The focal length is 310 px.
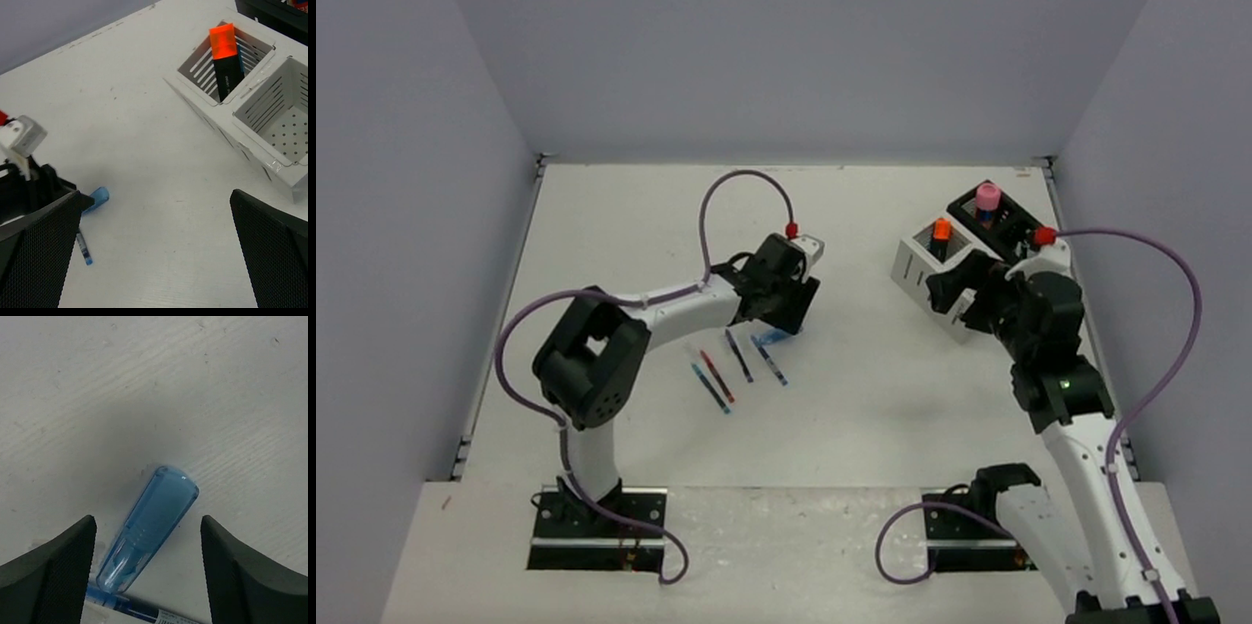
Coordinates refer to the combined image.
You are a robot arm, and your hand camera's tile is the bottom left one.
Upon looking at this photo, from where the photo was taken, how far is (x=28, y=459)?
0.555ft

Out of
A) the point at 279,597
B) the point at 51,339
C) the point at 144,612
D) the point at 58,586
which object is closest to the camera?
the point at 279,597

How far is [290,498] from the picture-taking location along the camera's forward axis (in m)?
0.181

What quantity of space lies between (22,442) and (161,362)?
0.282 feet

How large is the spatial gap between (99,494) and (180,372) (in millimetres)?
81

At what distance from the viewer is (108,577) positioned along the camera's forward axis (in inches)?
6.89

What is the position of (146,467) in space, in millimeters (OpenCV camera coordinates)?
(-4, -2, 173)

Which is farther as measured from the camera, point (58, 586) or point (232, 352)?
point (232, 352)

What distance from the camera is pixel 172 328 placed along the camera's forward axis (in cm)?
15.9

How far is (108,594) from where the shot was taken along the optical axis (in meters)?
0.184

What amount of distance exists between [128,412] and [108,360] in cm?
2.8

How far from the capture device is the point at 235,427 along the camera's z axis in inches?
6.74

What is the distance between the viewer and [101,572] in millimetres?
177

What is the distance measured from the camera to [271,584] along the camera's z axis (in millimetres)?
66

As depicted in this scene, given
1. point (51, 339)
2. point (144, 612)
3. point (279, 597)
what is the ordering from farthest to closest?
1. point (144, 612)
2. point (51, 339)
3. point (279, 597)

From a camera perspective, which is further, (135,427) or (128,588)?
(128,588)

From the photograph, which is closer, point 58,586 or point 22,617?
point 22,617

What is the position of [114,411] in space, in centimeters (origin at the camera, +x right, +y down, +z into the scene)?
(-2.1, -3.1, 16.6)

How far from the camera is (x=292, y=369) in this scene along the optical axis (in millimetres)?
166

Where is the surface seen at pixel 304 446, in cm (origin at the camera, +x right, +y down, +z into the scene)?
(8.8, -1.4, 17.5)

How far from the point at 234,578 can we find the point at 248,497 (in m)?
0.105

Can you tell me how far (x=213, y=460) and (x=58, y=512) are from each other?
0.094 m

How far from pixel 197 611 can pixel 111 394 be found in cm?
14.6
